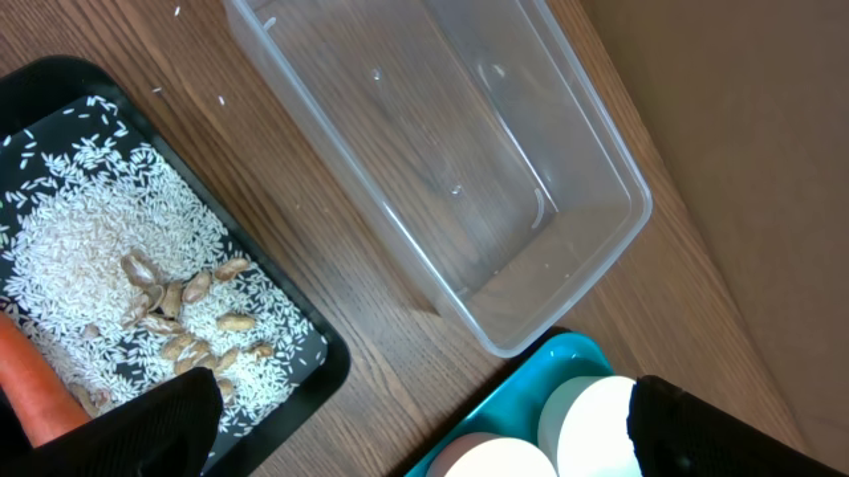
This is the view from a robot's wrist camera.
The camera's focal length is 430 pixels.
- If the camera panned right, would the teal tray located at column 567, row 358's distance from the centre of the view grow?
Options: yes | no
- no
- If the photo were rotated 180 degrees, which side would the black tray located at column 60, row 78 end up on, right or left?
Options: left | right
- right
